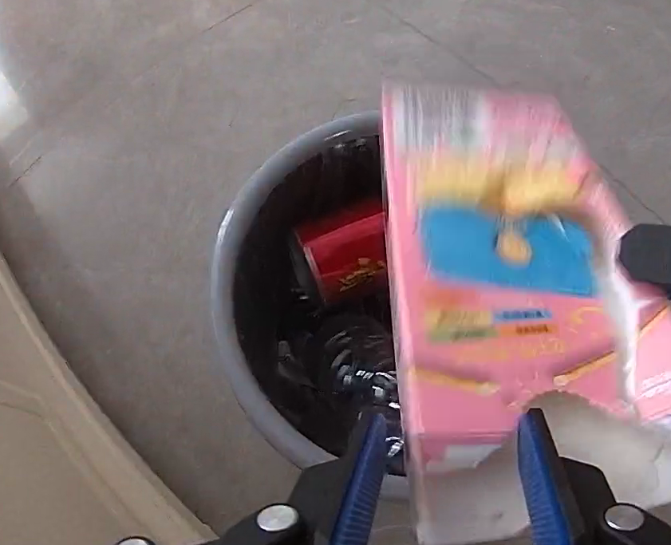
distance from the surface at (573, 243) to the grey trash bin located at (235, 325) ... 17.2 centimeters.
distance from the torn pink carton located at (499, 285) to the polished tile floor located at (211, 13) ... 73.5 centimeters.
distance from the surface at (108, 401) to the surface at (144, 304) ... 10.9 centimeters.
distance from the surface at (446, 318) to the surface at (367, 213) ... 19.5 centimeters.
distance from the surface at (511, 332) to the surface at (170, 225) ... 48.0 centimeters.
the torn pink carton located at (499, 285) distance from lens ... 13.5 centimeters.
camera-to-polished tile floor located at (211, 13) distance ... 68.8 centimeters.
